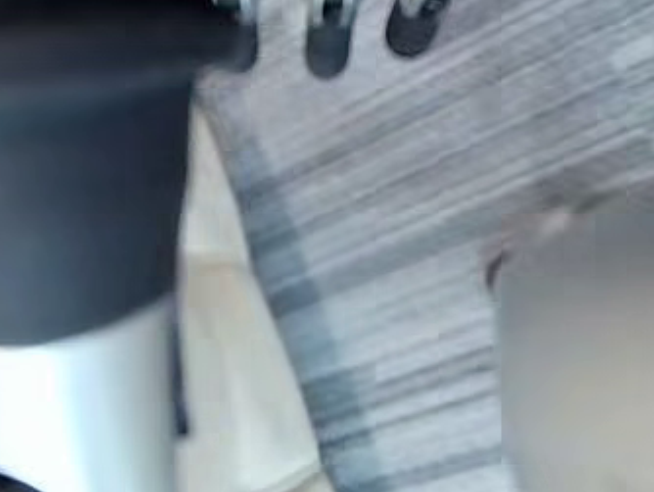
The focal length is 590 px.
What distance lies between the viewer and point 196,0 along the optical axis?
5.7 centimetres

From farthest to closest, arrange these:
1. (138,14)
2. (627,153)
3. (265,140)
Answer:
(265,140)
(627,153)
(138,14)

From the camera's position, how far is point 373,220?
1.892 ft

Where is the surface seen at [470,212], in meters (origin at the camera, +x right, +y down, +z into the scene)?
(0.126, -0.031, 0.550)

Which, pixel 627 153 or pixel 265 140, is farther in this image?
pixel 265 140

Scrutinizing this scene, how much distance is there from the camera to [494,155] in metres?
0.548

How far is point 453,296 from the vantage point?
0.552 meters

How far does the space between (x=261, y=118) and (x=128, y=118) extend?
0.581 m

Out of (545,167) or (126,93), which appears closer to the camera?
(126,93)

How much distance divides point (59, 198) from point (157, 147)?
12 millimetres

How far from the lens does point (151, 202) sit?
0.063 metres

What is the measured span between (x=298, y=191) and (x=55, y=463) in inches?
21.58

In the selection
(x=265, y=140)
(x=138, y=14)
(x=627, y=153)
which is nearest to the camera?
(x=138, y=14)

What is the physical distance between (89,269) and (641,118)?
21.46 inches

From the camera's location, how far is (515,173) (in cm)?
54.1

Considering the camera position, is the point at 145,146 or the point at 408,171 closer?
the point at 145,146

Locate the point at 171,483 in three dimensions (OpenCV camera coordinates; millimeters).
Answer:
(-19, 29, 71)

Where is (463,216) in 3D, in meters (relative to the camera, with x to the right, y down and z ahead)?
(0.120, -0.027, 0.553)

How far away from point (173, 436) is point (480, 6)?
0.568 m

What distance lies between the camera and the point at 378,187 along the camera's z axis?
577 millimetres

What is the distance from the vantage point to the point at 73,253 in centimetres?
5.7

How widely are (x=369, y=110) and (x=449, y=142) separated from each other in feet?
0.273

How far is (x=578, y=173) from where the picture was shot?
0.527 m
